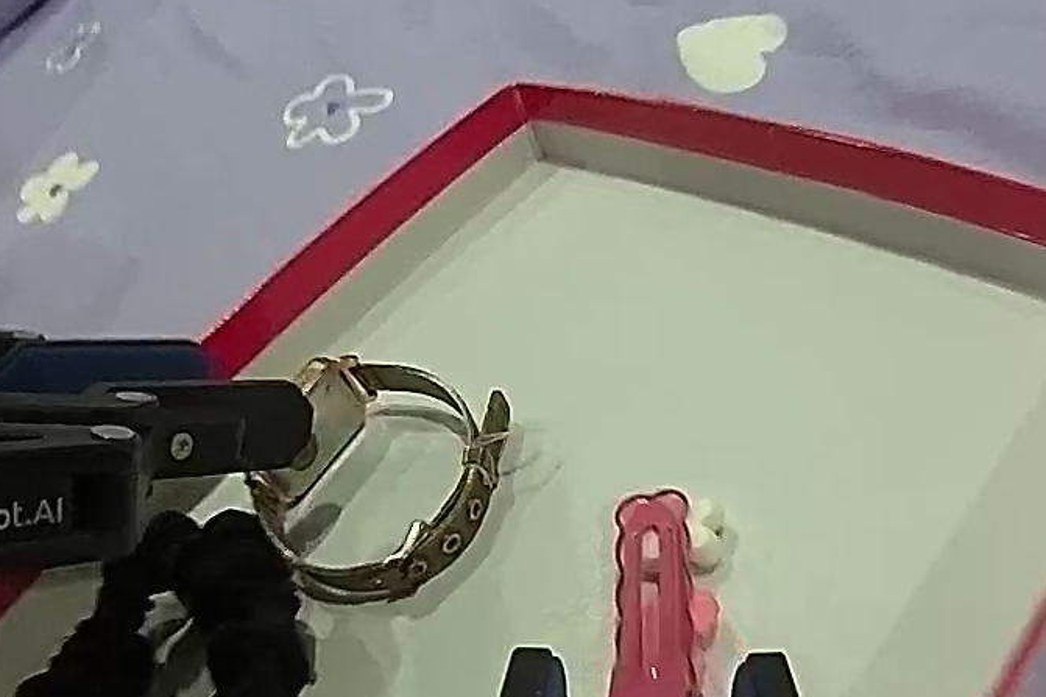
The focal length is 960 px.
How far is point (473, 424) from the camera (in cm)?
22.4
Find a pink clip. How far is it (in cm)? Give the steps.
Location: (655, 626)
Edge pixels: (613, 637), (711, 641)
Size in pixels = sqrt((711 - 613)**2 + (641 - 637)**2) = 98 px
Real size ~ 1.8 cm
Distance from the camera = focal length * real size / size in pixels = 960 * 1.8 / 98 = 17.6 cm
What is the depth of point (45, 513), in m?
0.114
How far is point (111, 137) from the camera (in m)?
0.363
